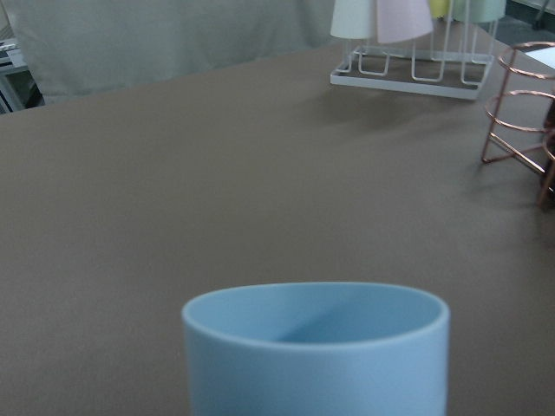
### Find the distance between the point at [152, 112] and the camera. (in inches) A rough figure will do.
roughly 26 in

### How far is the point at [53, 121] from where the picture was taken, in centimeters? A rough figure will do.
roughly 69 cm

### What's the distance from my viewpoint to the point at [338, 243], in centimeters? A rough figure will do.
roughly 40 cm

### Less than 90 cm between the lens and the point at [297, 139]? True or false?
true

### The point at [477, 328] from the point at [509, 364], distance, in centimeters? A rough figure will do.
roughly 3 cm

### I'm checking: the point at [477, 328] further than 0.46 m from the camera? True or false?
false

